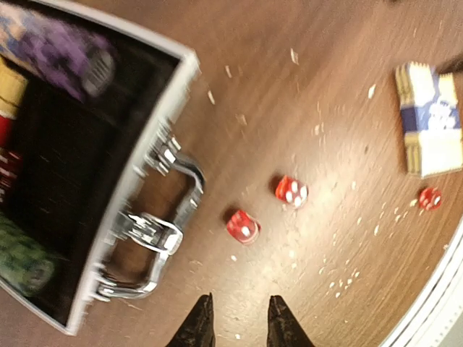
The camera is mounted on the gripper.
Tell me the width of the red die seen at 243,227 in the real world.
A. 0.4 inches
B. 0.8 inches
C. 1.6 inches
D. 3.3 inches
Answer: B
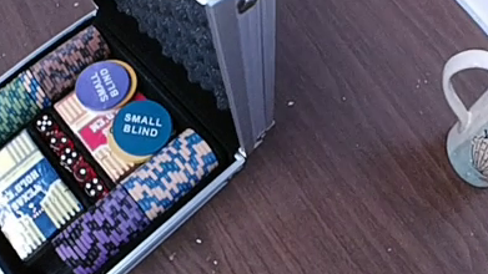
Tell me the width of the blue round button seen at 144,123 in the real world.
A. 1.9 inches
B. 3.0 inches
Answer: A
